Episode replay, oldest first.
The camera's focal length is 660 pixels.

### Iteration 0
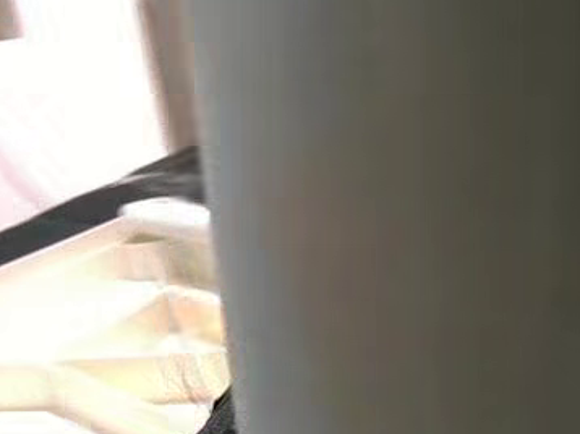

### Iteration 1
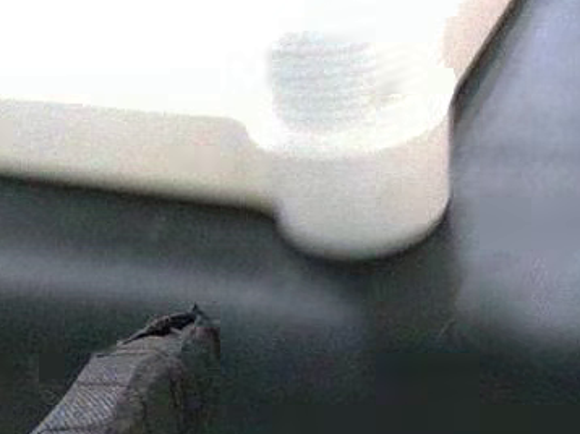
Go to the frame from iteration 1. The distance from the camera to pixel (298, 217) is 198 millimeters.
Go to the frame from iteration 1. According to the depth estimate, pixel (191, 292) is 196 millimeters from the camera.
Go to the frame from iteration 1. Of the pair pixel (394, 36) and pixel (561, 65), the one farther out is pixel (561, 65).
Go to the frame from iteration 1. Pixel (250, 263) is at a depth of 202 millimeters.
